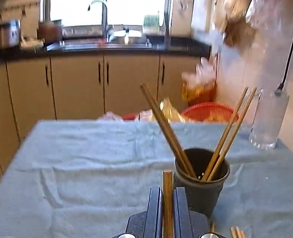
The actual distance between the spot at pixel (10, 108) and the rough blue-grey cloth at (95, 170) is close to 140.9 centimeters.
By my estimate, the spot at pixel (31, 154) is 48.1 centimeters from the camera.
Measured point to point, the spot at pixel (154, 20) and the spot at pixel (196, 116) are 121.1 centimeters apart.
Between the spot at pixel (31, 154) and the spot at pixel (8, 17), the distance is 189.1 centimeters.
